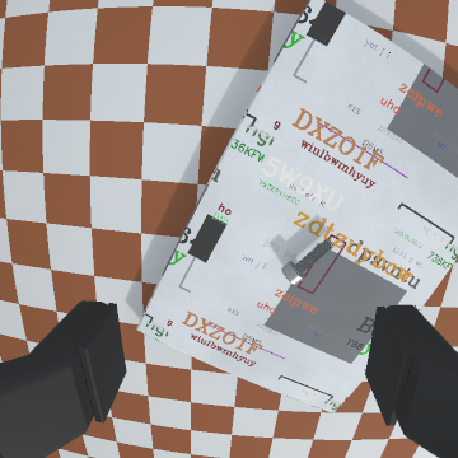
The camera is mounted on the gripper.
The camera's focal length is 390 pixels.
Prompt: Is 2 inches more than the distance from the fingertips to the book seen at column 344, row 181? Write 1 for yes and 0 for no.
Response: 0

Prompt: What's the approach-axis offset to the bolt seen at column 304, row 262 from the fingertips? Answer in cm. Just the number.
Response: 9.0

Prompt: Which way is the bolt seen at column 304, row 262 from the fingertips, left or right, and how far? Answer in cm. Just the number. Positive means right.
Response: +2.8

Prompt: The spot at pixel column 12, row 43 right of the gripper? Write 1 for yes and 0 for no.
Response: 0

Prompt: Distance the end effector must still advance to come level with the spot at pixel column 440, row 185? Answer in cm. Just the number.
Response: 9.3

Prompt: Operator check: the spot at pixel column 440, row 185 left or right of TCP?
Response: right

